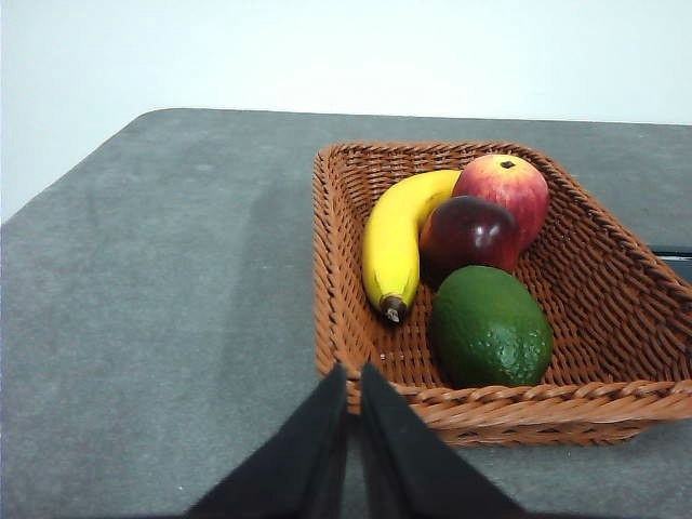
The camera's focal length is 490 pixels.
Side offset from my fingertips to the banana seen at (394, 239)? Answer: Estimate: 25mm to the right.
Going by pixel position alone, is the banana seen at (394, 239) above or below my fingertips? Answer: The banana seen at (394, 239) appears above the fingertips in the photo.
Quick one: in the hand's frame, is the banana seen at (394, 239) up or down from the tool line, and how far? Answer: The TCP, moving up or down in the gripper's frame to center on the banana seen at (394, 239), needs to go 26mm down.
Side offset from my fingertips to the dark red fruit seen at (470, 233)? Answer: Estimate: 69mm to the right.
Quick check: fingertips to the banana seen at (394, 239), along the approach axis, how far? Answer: Around 192mm to go.
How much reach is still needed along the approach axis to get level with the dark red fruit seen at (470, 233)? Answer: 178mm forward.
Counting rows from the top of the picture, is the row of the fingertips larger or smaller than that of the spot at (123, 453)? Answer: The row number is smaller for the fingertips.
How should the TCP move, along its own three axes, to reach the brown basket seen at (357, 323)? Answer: Shift 1mm to the right, 53mm down and 129mm forward.
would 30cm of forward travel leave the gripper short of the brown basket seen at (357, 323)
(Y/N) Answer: N
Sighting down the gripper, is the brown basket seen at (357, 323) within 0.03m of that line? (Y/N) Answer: N
